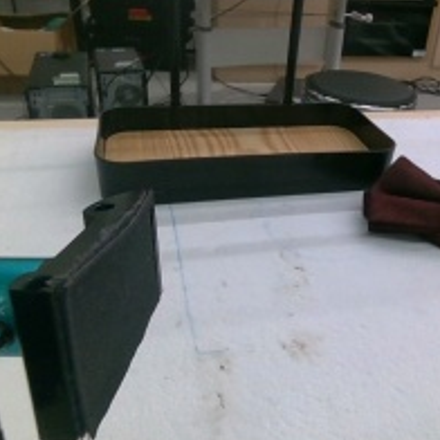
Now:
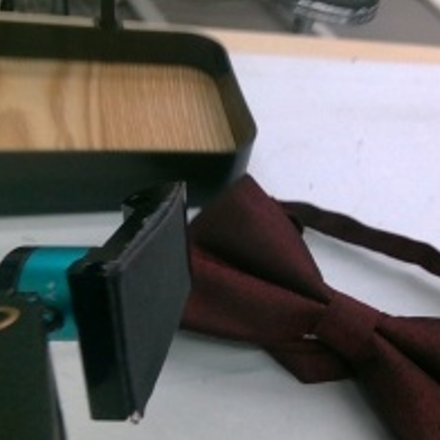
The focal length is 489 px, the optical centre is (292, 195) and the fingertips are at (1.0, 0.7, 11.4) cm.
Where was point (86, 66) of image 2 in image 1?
[276, 128]
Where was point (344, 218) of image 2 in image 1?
out of view
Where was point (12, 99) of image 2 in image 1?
[247, 144]
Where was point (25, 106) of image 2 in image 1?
[255, 146]
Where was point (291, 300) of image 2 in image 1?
out of view
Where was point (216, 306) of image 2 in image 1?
[402, 212]
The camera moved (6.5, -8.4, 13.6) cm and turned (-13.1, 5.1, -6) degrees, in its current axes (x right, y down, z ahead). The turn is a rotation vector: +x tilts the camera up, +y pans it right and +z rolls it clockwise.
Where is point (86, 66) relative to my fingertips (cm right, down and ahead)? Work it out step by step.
Match in image 1: (276, 128)
Lens distortion: small
Without the rotation = (276, 128) rotated by (13.1, -5.1, 6) degrees = (243, 4)
Parallax in x = 243 - 86 = 157 px
Pixels from centre = 243 - 292 = -49 px
Depth = (focal length * move right - pixels from centre * move ahead) / parallax = (489 * 6.5 - (-49) * 13.6) / 157 = (3178.5 - (-666.4)) / 157 = 3844.9 / 157 = 24.5 cm
Right of the camera = (x - centre x) * depth / focal length = (86 - 292) * 24.5 / 489 = -10.3 cm
Down from the camera = (y - centre y) * depth / focal length = (66 - 195) * 24.5 / 489 = -6.5 cm
Offset = (right, down, depth) - fingertips = (-10.3, -6.5, 24.5) - (1.0, 0.7, 11.4) = (-11.3, -7.2, 13.1) cm
Between the fingers? no
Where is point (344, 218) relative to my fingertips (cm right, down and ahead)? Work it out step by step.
Match in image 1: out of view, so can't triangulate
Estimated depth ≈ 20.1 cm
Right of the camera = (x - centre x) * depth / focal length = (344 - 292) * 20.1 / 489 = 2.1 cm
Down from the camera = (y - centre y) * depth / focal length = (218 - 195) * 20.1 / 489 = 0.9 cm
Offset = (right, down, depth) - fingertips = (2.1, 0.9, 20.1) - (1.0, 0.7, 11.4) = (1.1, 0.2, 8.7) cm
Between the fingers? no
